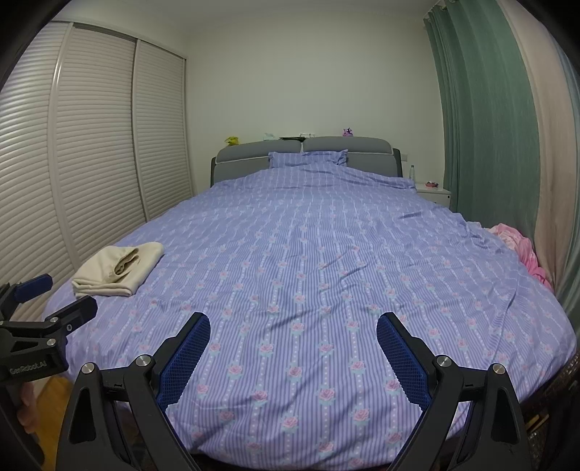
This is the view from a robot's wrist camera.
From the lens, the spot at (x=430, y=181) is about 206.3 cm away.
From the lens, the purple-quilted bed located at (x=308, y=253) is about 64.7 cm away.
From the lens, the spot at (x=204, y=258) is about 65.5 cm away.
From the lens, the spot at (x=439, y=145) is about 185.9 cm away.
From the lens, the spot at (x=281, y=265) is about 59.4 cm away.
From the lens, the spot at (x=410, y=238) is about 69.4 cm away.
